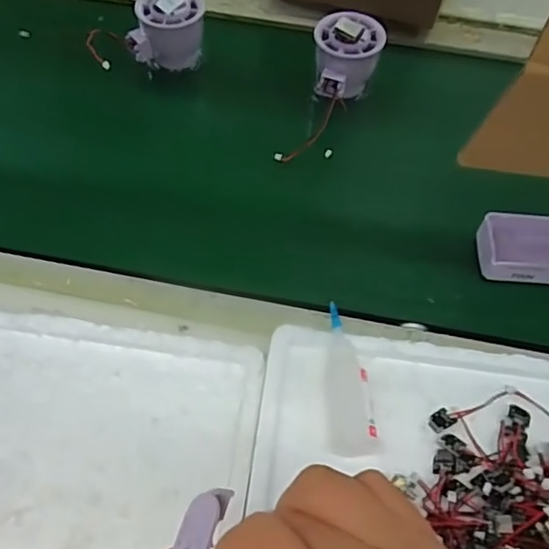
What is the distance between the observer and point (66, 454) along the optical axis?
1.030 feet

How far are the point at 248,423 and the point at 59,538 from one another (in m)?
0.112

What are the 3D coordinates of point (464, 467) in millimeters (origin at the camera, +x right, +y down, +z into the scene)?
(104, 106, 313)

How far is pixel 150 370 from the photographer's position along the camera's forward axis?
340mm

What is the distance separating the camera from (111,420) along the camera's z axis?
1.062 ft

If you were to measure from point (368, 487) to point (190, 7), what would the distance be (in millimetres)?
430

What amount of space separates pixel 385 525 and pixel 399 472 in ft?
0.458

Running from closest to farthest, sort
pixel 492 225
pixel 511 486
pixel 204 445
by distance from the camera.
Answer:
pixel 511 486 < pixel 204 445 < pixel 492 225

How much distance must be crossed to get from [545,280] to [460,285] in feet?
0.188

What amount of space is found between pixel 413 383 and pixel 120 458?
17.5 cm

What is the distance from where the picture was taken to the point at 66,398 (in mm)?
329

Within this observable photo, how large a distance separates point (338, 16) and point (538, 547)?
40.5 centimetres

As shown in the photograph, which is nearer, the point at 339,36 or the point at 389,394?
the point at 389,394

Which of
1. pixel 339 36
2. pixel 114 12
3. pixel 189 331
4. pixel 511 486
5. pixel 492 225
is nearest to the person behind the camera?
pixel 511 486

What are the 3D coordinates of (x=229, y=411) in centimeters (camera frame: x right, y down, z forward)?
(-2.6, 8.0, 33.3)

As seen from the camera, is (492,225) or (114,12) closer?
(492,225)

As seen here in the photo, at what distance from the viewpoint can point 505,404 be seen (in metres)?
0.332

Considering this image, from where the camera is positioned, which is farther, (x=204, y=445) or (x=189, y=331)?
(x=189, y=331)

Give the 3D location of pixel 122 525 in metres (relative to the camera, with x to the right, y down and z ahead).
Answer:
(-0.080, 0.132, 0.301)

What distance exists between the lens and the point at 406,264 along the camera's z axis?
402 millimetres

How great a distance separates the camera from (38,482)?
307 mm

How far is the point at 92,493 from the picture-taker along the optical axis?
30.5cm

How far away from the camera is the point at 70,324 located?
345 mm
